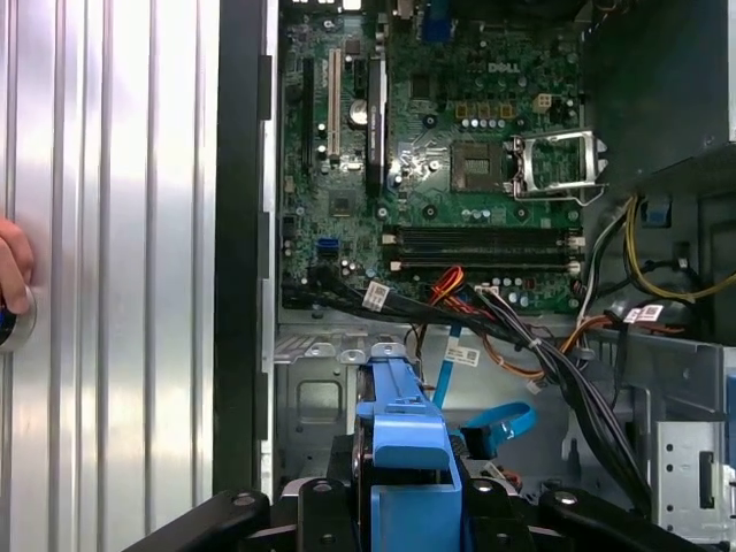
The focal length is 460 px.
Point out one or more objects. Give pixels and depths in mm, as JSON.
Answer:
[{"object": "blue caddy", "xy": [405, 430], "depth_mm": 115}, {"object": "cage floor", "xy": [316, 398], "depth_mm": 380}]

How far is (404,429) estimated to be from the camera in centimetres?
11.5

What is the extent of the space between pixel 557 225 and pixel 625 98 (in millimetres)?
103

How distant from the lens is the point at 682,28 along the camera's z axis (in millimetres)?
272

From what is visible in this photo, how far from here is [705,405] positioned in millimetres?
238

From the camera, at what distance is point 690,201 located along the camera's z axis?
0.386 metres

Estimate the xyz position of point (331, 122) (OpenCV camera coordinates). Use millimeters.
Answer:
(-26, -125, 360)

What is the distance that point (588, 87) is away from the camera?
379mm

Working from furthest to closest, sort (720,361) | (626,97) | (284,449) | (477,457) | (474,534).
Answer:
(284,449) > (626,97) > (720,361) > (477,457) > (474,534)

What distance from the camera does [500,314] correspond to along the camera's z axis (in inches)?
12.53

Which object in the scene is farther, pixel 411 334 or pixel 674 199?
pixel 674 199

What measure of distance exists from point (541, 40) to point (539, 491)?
0.376 meters

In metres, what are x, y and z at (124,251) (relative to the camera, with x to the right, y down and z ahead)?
(-0.204, -0.025, 0.385)

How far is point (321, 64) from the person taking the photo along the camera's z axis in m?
0.371

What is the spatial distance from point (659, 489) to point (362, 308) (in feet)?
0.625

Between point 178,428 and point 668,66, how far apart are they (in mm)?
446

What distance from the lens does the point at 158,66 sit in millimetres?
388

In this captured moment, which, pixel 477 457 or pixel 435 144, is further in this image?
pixel 435 144
